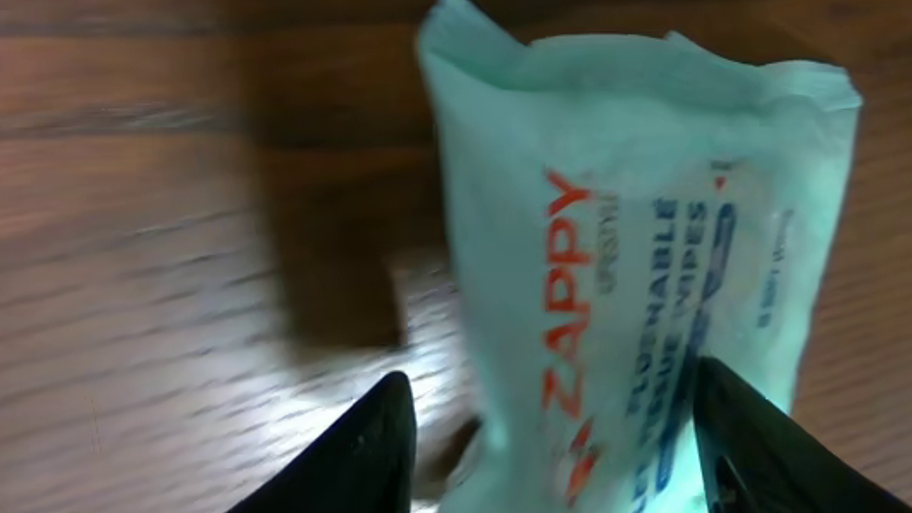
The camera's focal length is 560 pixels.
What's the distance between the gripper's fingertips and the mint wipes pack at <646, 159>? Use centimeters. 4.7 centimeters
